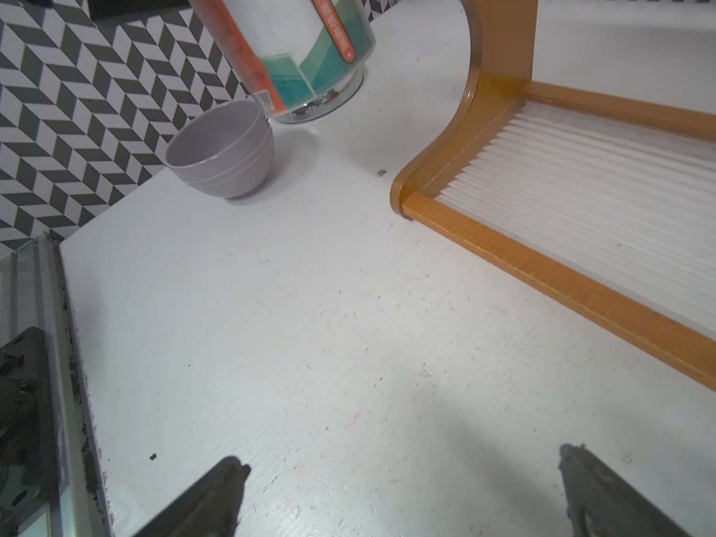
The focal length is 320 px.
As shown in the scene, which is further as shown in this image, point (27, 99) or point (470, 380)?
point (27, 99)

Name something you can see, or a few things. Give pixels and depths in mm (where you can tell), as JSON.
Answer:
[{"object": "lilac bowl", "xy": [220, 150]}, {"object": "shelf", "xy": [597, 303], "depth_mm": 173}, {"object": "can", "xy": [298, 44], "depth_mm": 183}]

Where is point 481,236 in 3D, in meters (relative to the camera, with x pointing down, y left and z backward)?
(-0.021, -0.090, -0.226)

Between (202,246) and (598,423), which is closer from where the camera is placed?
(598,423)

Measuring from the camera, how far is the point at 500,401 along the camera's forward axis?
0.179 metres

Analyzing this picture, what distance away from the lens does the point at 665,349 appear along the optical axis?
0.493 ft

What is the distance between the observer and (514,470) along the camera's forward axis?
159mm

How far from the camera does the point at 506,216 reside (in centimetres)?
24.4

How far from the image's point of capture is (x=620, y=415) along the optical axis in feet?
0.515

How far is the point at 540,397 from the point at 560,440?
2.2 cm

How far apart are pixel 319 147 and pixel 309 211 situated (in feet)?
0.338

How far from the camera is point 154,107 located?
1.700 feet

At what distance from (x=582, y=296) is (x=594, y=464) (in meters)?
0.128

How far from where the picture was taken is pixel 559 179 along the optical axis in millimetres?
250

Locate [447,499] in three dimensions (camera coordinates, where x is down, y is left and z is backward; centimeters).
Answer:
(11.2, -4.7, -16.1)

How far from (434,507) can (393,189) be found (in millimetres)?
210

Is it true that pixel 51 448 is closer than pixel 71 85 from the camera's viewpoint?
Yes

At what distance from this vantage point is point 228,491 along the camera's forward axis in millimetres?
89
